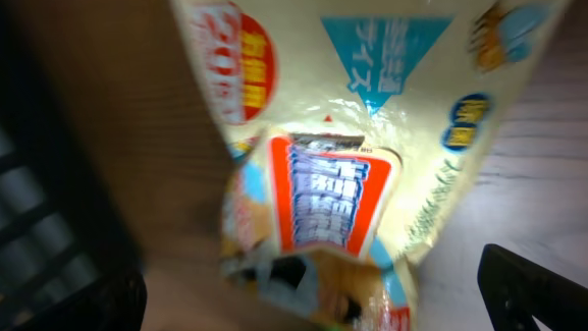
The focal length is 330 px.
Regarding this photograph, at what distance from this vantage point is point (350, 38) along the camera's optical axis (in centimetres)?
8.7

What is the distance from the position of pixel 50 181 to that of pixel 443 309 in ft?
0.868

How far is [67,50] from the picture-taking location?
0.203 meters

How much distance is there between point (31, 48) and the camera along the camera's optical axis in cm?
21.3

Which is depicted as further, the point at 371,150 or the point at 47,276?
the point at 47,276

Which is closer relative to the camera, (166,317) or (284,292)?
(284,292)

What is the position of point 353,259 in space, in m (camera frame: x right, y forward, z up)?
(0.029, 0.162, -0.046)

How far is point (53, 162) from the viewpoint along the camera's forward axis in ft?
0.735

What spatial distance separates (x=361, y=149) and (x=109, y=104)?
18.0 cm

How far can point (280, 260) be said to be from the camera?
0.599 feet

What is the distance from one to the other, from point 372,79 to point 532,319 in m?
0.069

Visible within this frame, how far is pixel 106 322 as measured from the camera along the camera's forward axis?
0.260ft

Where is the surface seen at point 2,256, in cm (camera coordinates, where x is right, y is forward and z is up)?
(-16.9, 19.4, -5.2)

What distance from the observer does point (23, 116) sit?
0.681ft

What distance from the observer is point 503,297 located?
81mm

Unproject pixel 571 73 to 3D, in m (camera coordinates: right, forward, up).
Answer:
(0.102, 0.118, 0.034)

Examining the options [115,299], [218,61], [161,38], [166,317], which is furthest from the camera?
[166,317]

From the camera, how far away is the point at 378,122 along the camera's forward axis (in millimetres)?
97

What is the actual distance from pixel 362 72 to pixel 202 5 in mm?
52

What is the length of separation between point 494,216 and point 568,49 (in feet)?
0.256

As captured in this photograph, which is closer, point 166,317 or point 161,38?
point 161,38

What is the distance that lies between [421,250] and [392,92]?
0.280ft

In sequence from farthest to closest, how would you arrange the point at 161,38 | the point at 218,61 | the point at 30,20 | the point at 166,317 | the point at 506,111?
the point at 166,317
the point at 30,20
the point at 161,38
the point at 506,111
the point at 218,61
